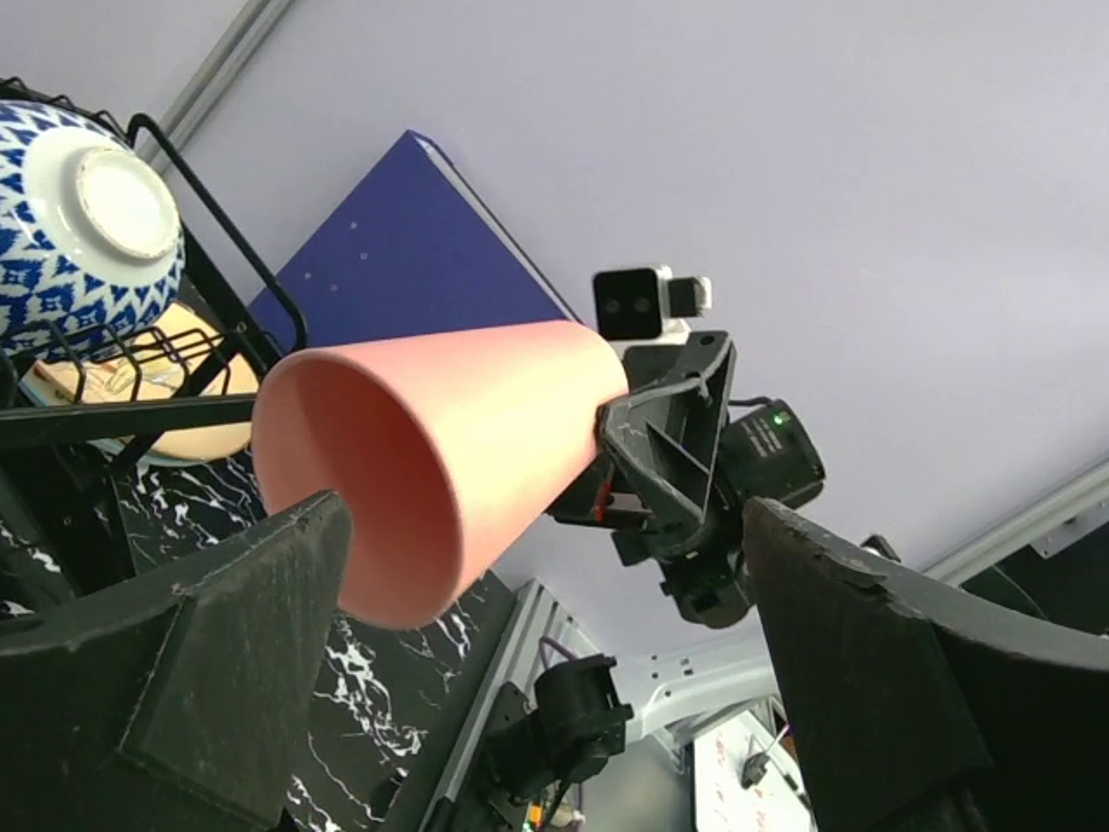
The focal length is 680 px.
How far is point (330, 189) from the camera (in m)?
0.83
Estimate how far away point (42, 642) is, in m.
0.07
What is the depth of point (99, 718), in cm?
6.6
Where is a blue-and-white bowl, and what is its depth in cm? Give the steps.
Position in the image: (90, 221)
Edge pixels: (91, 122), (91, 356)
Size in pixels = 356 - 122 = 234 px
True size: about 10.3 cm
Depth = focal length * true size / size in pixels = 680 * 10.3 / 234 = 29.9 cm
